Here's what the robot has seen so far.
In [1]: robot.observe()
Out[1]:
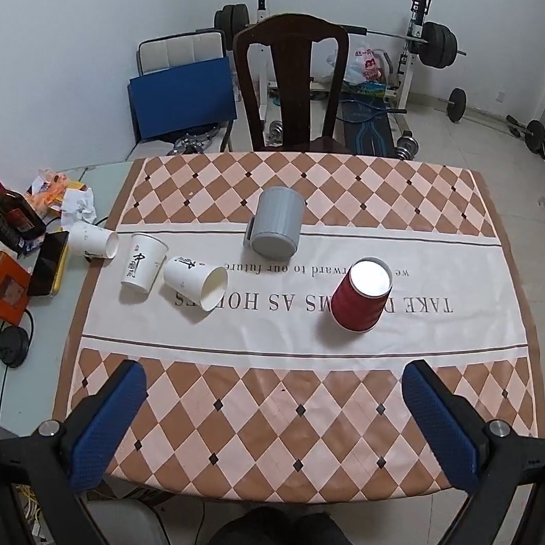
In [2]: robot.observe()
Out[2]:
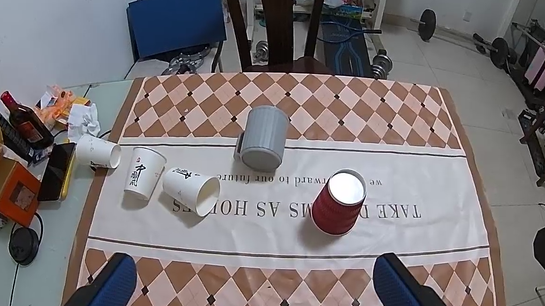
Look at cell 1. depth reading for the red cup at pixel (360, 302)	39.1 centimeters.
